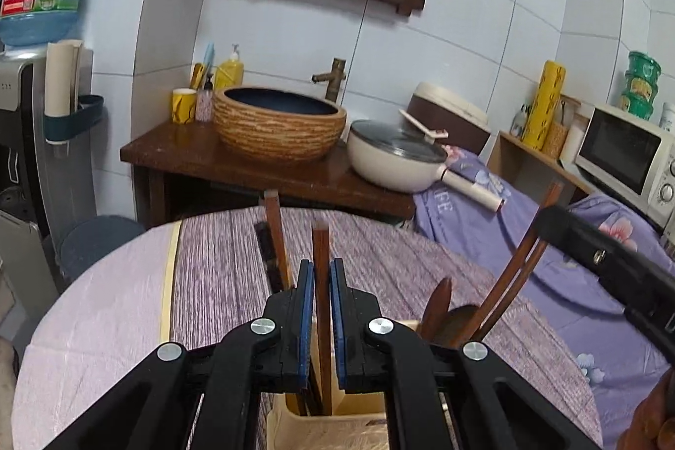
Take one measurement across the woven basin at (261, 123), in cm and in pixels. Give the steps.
Physical size ≈ 33.7 cm
Opposite edges: (214, 116), (340, 135)
Apparent size = √((340 - 214)² + (135 - 116)²) = 127 px
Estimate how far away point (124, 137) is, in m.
0.722
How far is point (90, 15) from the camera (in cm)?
55.5
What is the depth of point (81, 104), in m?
0.551
